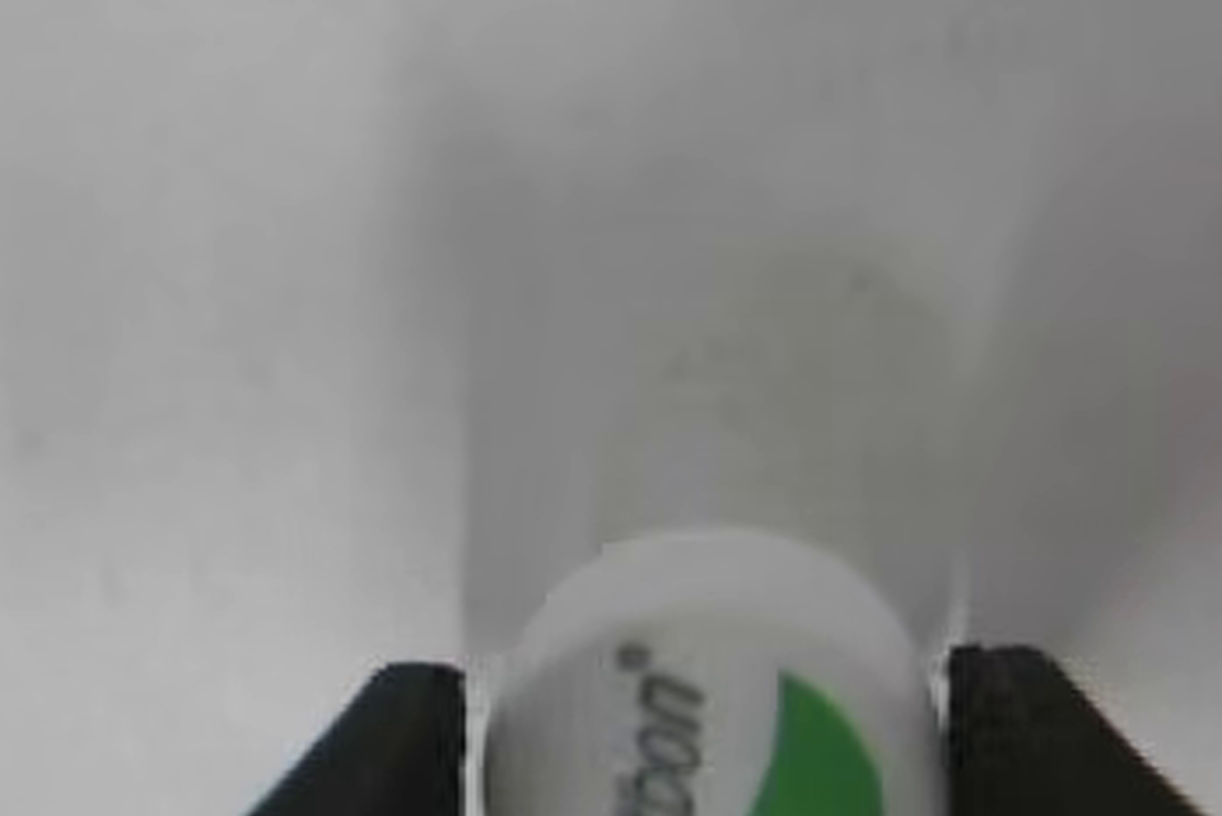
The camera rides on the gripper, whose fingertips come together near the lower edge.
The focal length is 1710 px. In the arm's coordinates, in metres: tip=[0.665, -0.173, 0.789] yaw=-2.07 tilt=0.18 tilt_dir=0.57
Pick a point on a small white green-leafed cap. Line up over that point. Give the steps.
Small white green-leafed cap: at (709, 814)
Where the gripper would land: (705, 783)
Error right in the image ≈ 0.002 m
Error up in the image ≈ 0.005 m
Image right, in the arm's axes = (cos(yaw), sin(yaw)) = (cos(-2.07), sin(-2.07)) = (-0.479, -0.878)
Image up, in the arm's axes = (-sin(yaw), cos(yaw)) = (0.878, -0.479)
Move = error right × image right + error up × image up = 0.002 × (-0.479, -0.878) + 0.005 × (0.878, -0.479) = (0.003, -0.004) m
Goal = tip + move = (0.665, -0.173) + (0.003, -0.004) = (0.668, -0.177) m
Length of the move = √(0.003² + (-0.004)²) = 0.005 m
Lined up to begin with (within 0.02 m)? 0.005 < 0.02, so yes
